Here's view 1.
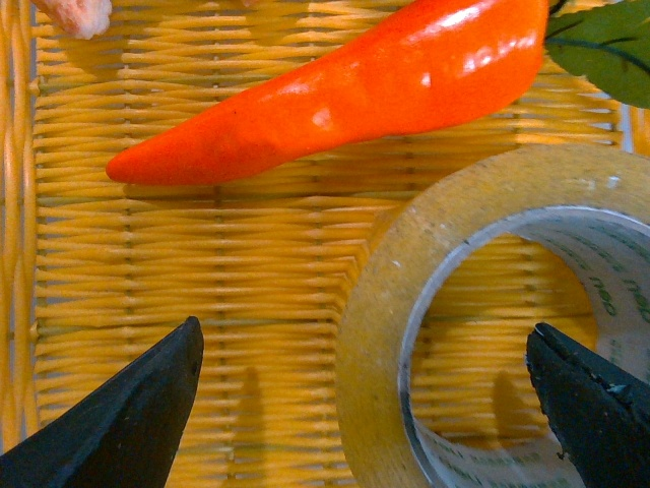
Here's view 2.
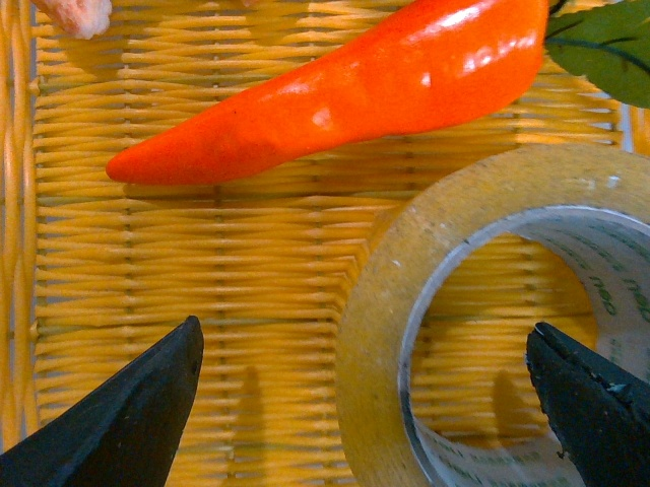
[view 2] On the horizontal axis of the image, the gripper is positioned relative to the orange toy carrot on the left.
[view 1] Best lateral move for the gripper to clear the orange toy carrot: left.
